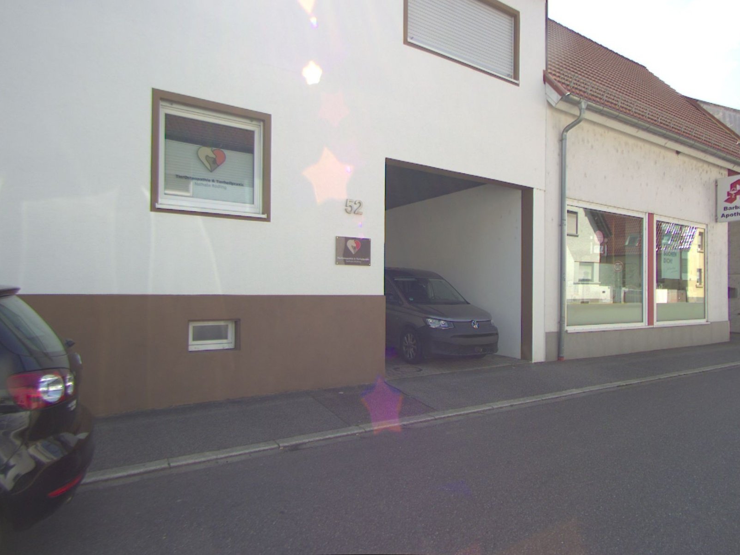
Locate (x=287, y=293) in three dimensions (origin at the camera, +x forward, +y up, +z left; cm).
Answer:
(624, -21, 113)

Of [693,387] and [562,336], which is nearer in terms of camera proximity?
[693,387]

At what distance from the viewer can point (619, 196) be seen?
426 inches

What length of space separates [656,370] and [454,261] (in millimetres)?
4650

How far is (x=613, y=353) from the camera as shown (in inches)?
394

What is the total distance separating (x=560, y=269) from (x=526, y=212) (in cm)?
138

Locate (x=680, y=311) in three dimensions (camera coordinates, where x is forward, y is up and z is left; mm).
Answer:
(12644, -927, -8656)

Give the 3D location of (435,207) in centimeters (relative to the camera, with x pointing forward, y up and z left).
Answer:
(1163, 171, -167)

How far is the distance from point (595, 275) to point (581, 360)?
325 centimetres

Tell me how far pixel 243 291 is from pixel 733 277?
1847 centimetres

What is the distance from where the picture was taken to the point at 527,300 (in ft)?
30.0

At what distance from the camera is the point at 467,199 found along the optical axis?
35.0 ft

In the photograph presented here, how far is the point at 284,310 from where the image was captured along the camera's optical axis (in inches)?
246

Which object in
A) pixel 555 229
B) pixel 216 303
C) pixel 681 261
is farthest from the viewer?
pixel 681 261

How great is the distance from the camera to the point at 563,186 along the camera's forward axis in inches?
383

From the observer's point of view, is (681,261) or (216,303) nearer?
(216,303)

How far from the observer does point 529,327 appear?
9088 millimetres

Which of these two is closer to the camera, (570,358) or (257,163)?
(257,163)

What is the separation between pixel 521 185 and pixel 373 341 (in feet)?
15.4

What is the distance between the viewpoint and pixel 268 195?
616cm

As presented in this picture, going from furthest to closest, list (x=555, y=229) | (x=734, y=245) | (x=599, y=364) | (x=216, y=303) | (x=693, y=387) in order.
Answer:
(x=734, y=245), (x=555, y=229), (x=599, y=364), (x=693, y=387), (x=216, y=303)

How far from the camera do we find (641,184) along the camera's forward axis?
37.3 ft

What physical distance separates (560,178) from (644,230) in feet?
11.9
